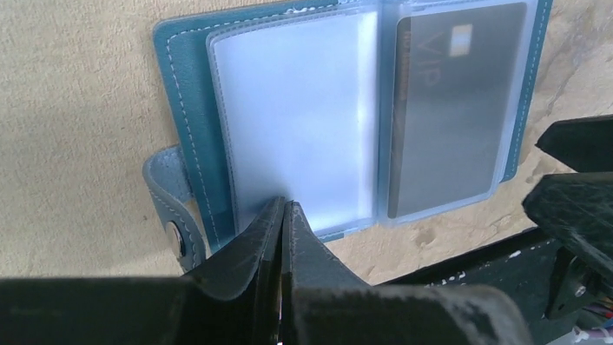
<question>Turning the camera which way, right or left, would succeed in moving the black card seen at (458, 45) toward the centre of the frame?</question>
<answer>right</answer>
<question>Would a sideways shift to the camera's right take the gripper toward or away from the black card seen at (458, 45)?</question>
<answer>toward</answer>
